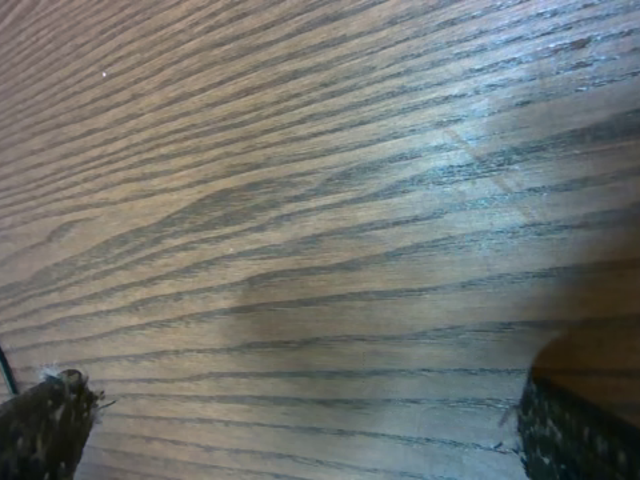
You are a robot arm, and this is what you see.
depth of the surface at x=540, y=46
1: 15.5 cm
2: 4.9 cm
3: 8.7 cm
=> 3
What's the depth to the surface at x=422, y=288?
1: 10.7 cm
2: 45.4 cm
3: 22.1 cm
=> 1
From where this photo was taken, how far away is the surface at x=520, y=318?
1: 5.2 cm
2: 18.3 cm
3: 9.8 cm
=> 3
what is distance of the surface at x=162, y=154 to the camera
1: 25.8 cm
2: 14.2 cm
=> 2
Distance, the surface at x=540, y=46 to the surface at x=162, y=154?
1: 11.1 cm
2: 23.7 cm
=> 1
ok so the surface at x=380, y=384 and the surface at x=612, y=243, which one is further away from the camera in this shot
1: the surface at x=380, y=384
2: the surface at x=612, y=243
=> 1
How far off is the surface at x=296, y=264 from whoever took this picture?
1: 20.0 cm
2: 12.3 cm
3: 7.6 cm
4: 4.7 cm
=> 2
